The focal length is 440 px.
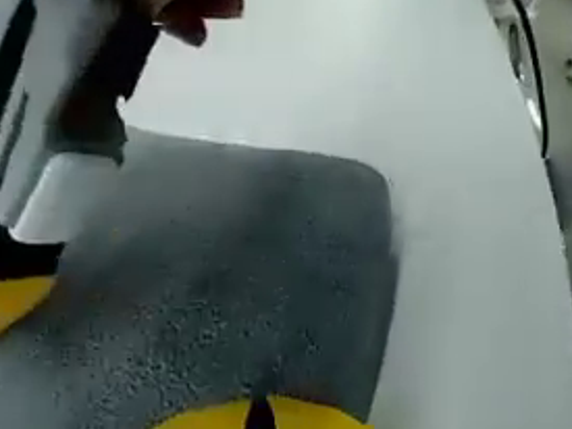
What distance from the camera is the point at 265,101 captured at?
0.287 meters

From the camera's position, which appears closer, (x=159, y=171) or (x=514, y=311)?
(x=514, y=311)

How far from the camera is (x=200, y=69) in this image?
0.321 metres

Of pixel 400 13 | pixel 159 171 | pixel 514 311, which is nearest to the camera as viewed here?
pixel 514 311

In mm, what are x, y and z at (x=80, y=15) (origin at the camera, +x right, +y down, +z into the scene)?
(-42, -40, 76)

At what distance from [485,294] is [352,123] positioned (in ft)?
0.455

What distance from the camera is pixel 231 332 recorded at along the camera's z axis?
14.8 cm

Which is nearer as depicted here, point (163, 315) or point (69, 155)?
point (69, 155)

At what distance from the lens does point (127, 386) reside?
0.436 ft

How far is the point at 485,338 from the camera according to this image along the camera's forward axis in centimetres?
16.3

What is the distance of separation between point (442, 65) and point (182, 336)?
317 mm

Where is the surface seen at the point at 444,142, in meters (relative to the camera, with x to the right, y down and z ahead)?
(0.100, -0.045, 0.264)

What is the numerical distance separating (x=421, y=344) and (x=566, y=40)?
362.6 cm

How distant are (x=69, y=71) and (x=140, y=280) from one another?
98 millimetres

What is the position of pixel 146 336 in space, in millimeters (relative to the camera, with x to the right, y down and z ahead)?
(-49, 43, 145)

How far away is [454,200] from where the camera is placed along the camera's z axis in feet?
0.735

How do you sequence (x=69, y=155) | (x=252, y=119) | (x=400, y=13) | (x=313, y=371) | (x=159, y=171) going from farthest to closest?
1. (x=400, y=13)
2. (x=252, y=119)
3. (x=159, y=171)
4. (x=313, y=371)
5. (x=69, y=155)

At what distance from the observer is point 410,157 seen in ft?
0.818

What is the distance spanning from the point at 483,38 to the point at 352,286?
0.387 metres

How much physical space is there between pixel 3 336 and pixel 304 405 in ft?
0.394

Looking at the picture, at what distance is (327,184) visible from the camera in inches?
7.85

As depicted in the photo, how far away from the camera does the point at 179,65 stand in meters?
0.326

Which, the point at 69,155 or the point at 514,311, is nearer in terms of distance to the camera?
the point at 69,155
